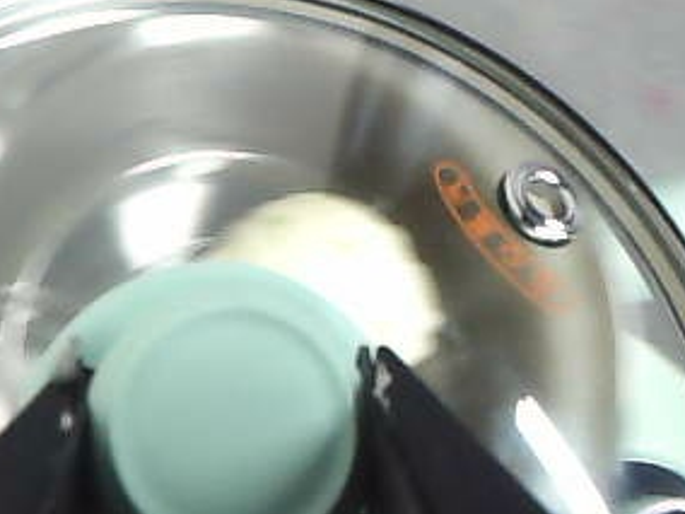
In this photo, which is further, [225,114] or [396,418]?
[225,114]

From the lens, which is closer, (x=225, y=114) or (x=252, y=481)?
(x=252, y=481)

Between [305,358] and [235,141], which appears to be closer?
[305,358]

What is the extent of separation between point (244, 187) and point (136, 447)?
0.078 metres

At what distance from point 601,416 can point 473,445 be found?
72 mm

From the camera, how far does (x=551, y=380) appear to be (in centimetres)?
16.9

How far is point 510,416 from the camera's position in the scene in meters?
0.170

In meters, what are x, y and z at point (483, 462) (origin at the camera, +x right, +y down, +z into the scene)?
(0.012, 0.017, 0.098)

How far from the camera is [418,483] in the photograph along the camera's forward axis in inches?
3.76

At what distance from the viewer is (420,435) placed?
10.2 centimetres

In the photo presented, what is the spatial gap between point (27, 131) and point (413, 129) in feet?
0.200

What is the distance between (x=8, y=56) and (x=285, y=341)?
78 millimetres

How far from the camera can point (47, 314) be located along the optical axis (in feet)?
0.567

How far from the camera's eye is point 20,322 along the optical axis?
17.3 cm

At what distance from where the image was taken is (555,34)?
1.375 ft

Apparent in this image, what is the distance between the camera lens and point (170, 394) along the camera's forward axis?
0.109m

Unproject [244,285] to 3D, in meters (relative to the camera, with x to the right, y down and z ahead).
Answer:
(-0.010, 0.003, 0.116)

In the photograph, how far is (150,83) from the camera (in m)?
0.172

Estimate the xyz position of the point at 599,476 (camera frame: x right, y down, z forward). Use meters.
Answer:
(0.036, 0.031, 0.168)

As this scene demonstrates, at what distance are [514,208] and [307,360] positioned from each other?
66mm
